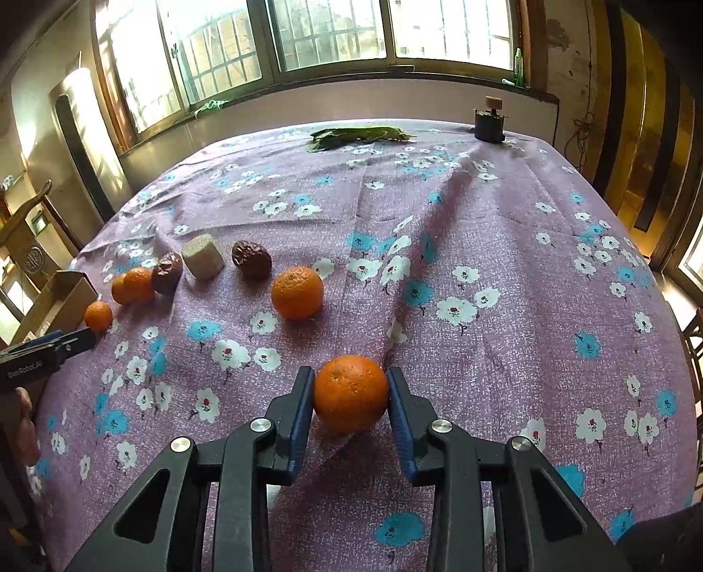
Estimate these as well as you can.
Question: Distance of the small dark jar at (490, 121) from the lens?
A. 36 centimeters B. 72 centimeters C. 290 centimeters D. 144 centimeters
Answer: A.

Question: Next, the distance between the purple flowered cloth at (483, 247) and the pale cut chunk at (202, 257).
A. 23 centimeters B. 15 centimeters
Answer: A.

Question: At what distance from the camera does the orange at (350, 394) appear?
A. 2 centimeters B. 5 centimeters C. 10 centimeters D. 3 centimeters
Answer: C.

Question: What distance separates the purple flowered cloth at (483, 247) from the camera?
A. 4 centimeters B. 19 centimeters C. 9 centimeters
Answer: B.

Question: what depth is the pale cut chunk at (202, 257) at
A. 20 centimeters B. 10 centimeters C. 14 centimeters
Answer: A.

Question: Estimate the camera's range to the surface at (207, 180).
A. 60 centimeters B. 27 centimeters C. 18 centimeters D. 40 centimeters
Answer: D.

